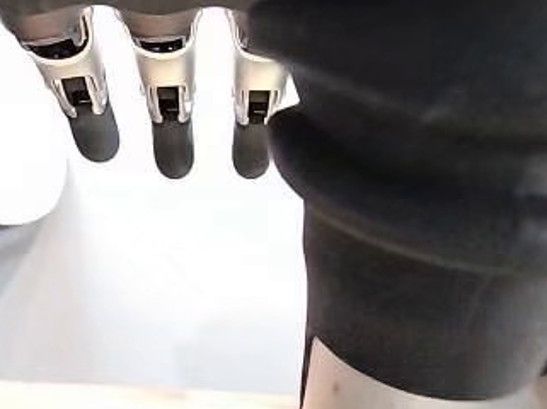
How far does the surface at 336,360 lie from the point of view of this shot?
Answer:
8.6 cm
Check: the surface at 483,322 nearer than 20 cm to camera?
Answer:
yes
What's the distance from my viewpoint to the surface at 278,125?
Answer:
7.6 cm
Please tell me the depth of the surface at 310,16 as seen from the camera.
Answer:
6.2 cm
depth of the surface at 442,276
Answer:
7.1 cm
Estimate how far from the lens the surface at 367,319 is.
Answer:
7.9 cm
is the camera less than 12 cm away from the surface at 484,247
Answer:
yes
